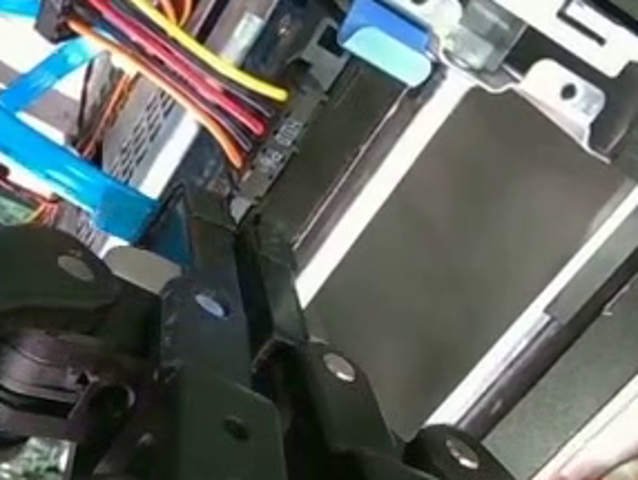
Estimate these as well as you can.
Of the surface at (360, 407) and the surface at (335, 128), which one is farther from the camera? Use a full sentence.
From the camera's viewpoint, the farther of the surface at (335, 128) and the surface at (360, 407) is the surface at (335, 128).
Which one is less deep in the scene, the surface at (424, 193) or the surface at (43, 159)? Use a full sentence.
Between the surface at (43, 159) and the surface at (424, 193), the nearer to the camera turns out to be the surface at (43, 159).
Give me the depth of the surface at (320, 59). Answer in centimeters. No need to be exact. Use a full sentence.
Along the camera's viewing axis, the surface at (320, 59) is 17 centimetres out.
